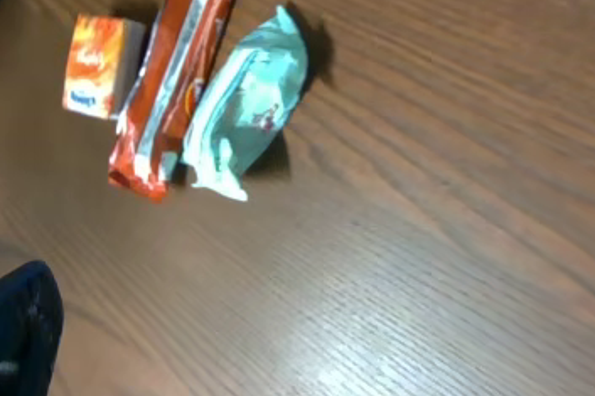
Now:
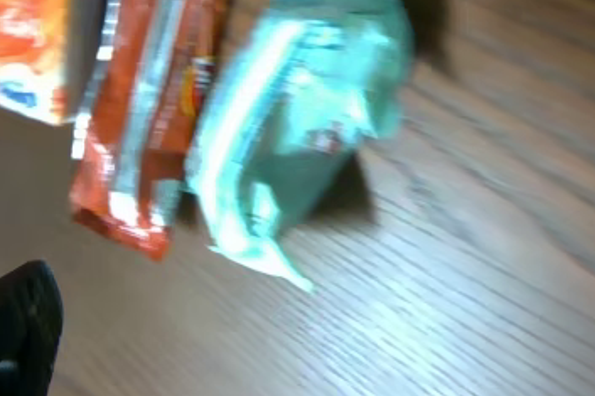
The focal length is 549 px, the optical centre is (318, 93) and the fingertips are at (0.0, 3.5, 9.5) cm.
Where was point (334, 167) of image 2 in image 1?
[268, 139]
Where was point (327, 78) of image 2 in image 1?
[263, 79]
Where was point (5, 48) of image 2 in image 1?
[78, 70]
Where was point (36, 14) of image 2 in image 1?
[101, 50]
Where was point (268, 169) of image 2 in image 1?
[230, 133]
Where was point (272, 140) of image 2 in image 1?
[233, 117]
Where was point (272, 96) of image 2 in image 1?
[234, 89]
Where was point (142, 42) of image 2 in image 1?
[165, 66]
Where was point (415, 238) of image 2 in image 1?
[311, 181]
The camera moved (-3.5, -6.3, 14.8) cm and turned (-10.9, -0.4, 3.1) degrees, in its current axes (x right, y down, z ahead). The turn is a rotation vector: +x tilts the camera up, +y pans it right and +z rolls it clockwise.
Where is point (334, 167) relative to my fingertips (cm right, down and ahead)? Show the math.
Match in image 1: (268, 139)
Lens distortion: small
Corrected for the turn = (268, 139) rotated by (10.9, 0.4, -3.1) degrees = (272, 37)
Parallax in y = 37 − 167 = -130 px
Pixels from centre = 37 − 93 = -56 px
Depth = (focal length × move down − pixels from centre × move ahead) ÷ parallax = (549 × (-6.3) − (-56) × 14.8) ÷ (-130) = (-3458.7 − (-828.8)) ÷ (-130) = -2629.9 ÷ (-130) = 20.2 cm
Right of the camera = (x − centre x) × depth ÷ focal length = (334 − 318) × 20.2 ÷ 549 = 0.6 cm
Down from the camera = (y − centre y) × depth ÷ focal length = (167 − 93) × 20.2 ÷ 549 = 2.7 cm
Offset = (right, down, depth) − fingertips = (0.6, 2.7, 20.2) − (0.0, 3.5, 9.5) = (0.6, -0.8, 10.7) cm
Would closing now pinch that exact spot? no
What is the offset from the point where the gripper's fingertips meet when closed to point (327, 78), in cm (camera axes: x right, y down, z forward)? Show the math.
Match in image 1: (263, 79)
Lens distortion: small
Corrected for the turn = (263, 79) rotated by (10.9, 0.4, -3.1) degrees = (262, -24)
Parallax in y = -24 − 78 = -102 px
Pixels from centre = -24 − 93 = -117 px
Depth = (focal length × move down − pixels from centre × move ahead) ÷ parallax = (549 × (-6.3) − (-117) × 14.8) ÷ (-102) = (-3458.7 − (-1731.6)) ÷ (-102) = -1727.1 ÷ (-102) = 16.9 cm
Right of the camera = (x − centre x) × depth ÷ focal length = (327 − 318) × 16.9 ÷ 549 = 0.3 cm
Down from the camera = (y − centre y) × depth ÷ focal length = (78 − 93) × 16.9 ÷ 549 = -0.5 cm
Offset = (right, down, depth) − fingertips = (0.3, -0.5, 16.9) − (0.0, 3.5, 9.5) = (0.3, -4.0, 7.4) cm
Would closing now pinch that exact spot? no
